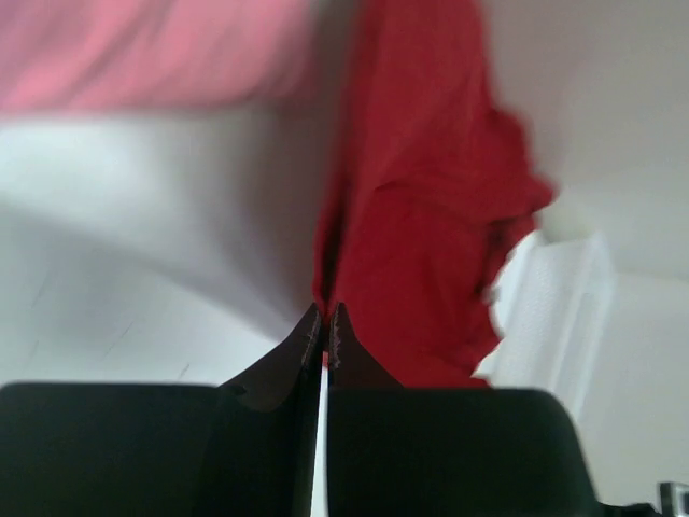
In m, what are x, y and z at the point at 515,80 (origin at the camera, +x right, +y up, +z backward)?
(0.196, 0.209, -0.482)

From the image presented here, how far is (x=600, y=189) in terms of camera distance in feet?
2.030

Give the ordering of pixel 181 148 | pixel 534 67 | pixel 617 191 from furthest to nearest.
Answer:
pixel 617 191 → pixel 534 67 → pixel 181 148

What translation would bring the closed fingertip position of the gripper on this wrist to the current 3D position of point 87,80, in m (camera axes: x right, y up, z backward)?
(-0.126, 0.110, -0.066)

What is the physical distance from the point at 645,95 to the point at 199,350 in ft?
1.622

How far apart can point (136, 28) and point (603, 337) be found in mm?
952

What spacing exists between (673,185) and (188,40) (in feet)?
1.982

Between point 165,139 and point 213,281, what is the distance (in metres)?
0.103

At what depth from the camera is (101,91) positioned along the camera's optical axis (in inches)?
8.78

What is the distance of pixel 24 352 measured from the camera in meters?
0.229

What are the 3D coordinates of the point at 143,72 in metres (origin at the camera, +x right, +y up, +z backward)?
(-0.111, 0.105, -0.232)

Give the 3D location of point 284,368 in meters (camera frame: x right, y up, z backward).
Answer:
(-0.013, -0.022, -0.089)

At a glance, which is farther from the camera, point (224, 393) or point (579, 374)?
point (579, 374)

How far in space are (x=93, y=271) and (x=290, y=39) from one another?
0.209m

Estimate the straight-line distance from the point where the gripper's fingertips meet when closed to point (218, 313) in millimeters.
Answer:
191

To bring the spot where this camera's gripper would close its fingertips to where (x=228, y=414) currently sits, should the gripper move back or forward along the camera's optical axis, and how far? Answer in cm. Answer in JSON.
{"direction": "back", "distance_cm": 11.2}

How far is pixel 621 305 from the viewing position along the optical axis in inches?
34.18

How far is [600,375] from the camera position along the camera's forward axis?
843 millimetres

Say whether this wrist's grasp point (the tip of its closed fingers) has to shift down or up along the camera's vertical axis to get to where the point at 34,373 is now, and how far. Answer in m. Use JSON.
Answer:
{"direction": "down", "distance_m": 0.045}

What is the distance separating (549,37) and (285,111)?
0.915 feet

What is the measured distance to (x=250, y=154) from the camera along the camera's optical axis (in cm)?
31.7

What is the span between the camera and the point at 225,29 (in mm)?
262

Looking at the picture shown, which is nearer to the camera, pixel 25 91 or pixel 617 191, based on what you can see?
pixel 25 91

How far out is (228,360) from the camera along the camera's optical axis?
330mm

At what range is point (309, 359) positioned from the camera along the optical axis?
96mm

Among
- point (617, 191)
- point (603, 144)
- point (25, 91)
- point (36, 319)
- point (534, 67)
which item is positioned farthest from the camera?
point (617, 191)

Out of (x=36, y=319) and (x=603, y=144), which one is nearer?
(x=36, y=319)
